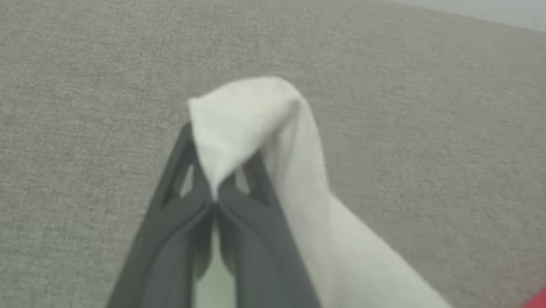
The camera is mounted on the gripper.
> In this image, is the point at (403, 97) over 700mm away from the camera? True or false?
false
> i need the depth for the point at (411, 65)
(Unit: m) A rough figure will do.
0.31m
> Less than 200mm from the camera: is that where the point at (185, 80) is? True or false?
false
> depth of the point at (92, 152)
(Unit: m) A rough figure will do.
0.19m
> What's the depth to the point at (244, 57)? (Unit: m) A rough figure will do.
0.26m
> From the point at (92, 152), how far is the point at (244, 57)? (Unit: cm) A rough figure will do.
11cm
